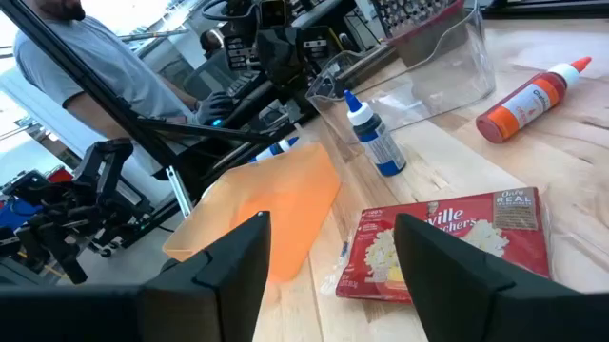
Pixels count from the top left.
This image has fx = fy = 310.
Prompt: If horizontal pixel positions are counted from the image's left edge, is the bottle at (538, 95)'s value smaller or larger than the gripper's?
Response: Larger

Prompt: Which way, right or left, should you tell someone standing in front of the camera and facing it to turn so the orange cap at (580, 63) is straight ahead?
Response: Left

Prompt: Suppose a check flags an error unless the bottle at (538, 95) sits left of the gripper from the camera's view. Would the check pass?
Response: No

